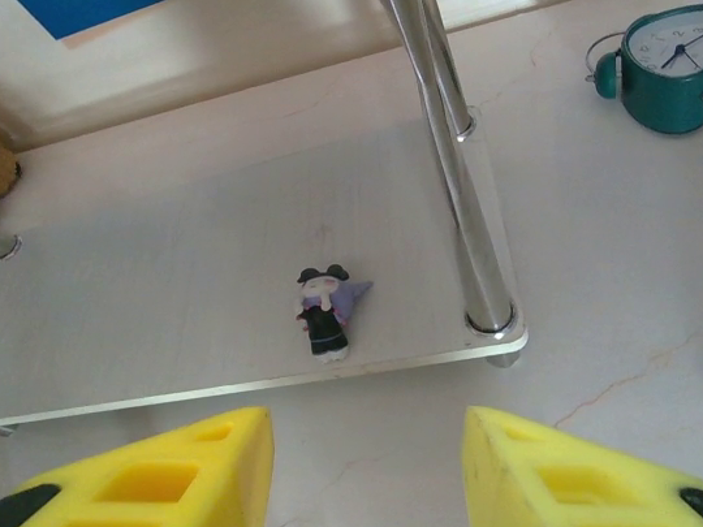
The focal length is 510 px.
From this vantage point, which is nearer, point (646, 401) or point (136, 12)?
point (646, 401)

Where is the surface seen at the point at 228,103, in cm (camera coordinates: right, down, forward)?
(-15.2, -19.8, 62.8)

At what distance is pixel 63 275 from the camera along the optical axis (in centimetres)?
47.0

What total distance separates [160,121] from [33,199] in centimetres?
20.1

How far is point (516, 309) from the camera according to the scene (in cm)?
29.8

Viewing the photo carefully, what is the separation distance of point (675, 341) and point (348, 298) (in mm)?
209

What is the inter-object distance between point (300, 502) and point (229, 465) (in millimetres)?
319

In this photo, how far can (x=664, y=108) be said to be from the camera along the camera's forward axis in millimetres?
371

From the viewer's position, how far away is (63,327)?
1.430 feet

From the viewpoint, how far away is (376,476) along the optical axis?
347 millimetres

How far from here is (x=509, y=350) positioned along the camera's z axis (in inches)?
11.88

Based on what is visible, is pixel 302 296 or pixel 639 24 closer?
pixel 302 296

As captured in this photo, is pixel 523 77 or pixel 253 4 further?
pixel 253 4

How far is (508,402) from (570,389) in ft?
0.133

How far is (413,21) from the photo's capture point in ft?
0.447

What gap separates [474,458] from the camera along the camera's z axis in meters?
0.086

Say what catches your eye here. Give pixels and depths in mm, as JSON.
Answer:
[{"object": "metal leg", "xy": [448, 146], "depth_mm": 177}]

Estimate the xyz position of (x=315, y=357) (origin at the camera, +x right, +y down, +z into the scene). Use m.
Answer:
(-0.023, 0.060, 0.331)
